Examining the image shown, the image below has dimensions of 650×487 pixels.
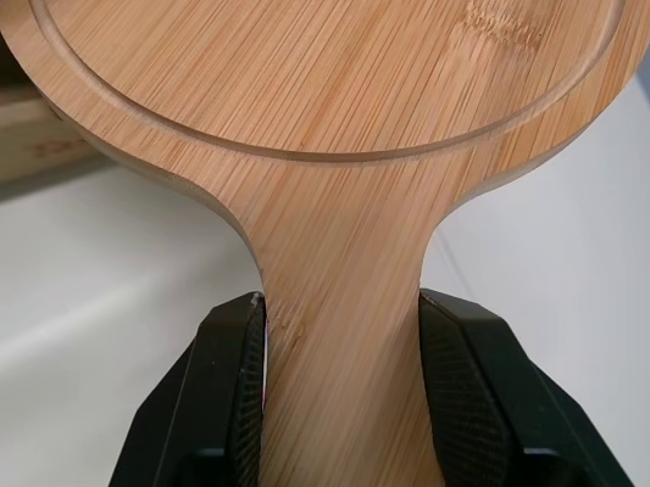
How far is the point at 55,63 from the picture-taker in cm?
11.7

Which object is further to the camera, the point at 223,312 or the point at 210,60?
the point at 210,60

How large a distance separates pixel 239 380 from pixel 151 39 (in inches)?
3.78

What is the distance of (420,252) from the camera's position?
0.103m

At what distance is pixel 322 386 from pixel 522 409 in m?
0.039

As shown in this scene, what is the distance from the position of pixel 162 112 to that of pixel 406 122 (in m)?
0.058

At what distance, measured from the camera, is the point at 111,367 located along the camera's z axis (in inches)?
7.03

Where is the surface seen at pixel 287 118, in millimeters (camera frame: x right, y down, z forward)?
(-9, -30, 115)

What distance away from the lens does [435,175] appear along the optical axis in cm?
11.1

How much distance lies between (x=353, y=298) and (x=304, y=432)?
28mm

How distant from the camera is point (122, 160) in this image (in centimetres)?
11.7

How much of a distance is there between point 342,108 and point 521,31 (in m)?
0.054

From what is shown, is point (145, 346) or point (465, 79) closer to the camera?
point (465, 79)

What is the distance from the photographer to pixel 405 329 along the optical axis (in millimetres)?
96

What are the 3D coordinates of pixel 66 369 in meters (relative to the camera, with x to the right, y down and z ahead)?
(-0.095, 0.046, 0.169)

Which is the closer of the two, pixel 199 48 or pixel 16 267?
pixel 199 48

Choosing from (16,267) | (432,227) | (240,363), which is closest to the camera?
(240,363)

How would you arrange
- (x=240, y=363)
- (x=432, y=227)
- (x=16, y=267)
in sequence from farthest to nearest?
(x=16, y=267) → (x=432, y=227) → (x=240, y=363)

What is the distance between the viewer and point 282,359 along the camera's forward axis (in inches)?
3.62

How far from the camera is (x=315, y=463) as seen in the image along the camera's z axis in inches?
3.33

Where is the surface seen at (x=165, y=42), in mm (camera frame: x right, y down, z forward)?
(-41, -52, 122)

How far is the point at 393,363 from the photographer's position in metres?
0.092

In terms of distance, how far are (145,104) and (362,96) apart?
0.053m
